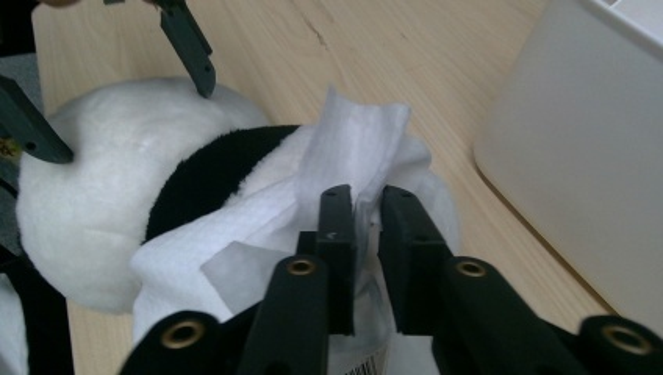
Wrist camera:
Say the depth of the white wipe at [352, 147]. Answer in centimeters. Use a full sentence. Measured from the camera, the white wipe at [352, 147] is 11.4 cm away.
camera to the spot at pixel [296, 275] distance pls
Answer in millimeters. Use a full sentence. The camera is separated from the spot at pixel [296, 275] by 66 mm.
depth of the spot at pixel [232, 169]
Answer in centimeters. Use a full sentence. The spot at pixel [232, 169] sits 14.0 cm from the camera.
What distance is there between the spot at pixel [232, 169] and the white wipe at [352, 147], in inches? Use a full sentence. The straight-line distance between the spot at pixel [232, 169] and the white wipe at [352, 147] is 2.2 in.
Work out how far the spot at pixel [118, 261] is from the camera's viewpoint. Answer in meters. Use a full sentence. Seen from the camera, the spot at pixel [118, 261] lies at a depth of 0.142 m.
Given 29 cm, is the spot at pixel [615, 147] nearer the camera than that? yep
